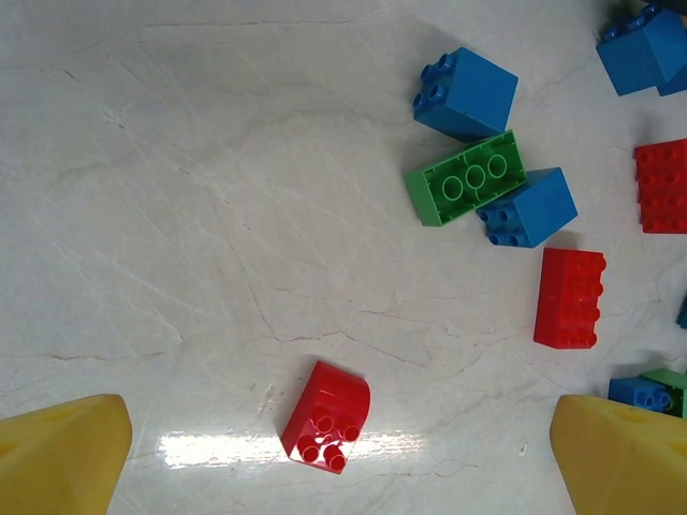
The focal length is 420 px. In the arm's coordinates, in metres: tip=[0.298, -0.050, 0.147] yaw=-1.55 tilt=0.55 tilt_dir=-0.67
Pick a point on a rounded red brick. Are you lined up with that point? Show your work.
Rounded red brick: at (325, 415)
Spot straight below the gripper: (245, 320)
Offset right in the picture ≈ 0.035 m
Offset up in the picture ≈ -0.048 m
Picture right, in the arm's axes = (cos(yaw), sin(yaw)) = (cos(-1.55), sin(-1.55)) = (0.021, -1.000)
Picture up, in the arm's axes = (-sin(yaw), cos(yaw)) = (1.000, 0.021)
Move = offset right * picture right + offset up * picture up = 0.035 * (0.021, -1.000) + (-0.048) * (1.000, 0.021) = (-0.047, -0.036) m
Target = tip + move = (0.298, -0.050) + (-0.047, -0.036) = (0.251, -0.086) m
Distance to move = sqrt((-0.047)^2 + (-0.036)^2) = 0.059 m
Lined up (within 0.02 m)? 0.059 >= 0.02, so no
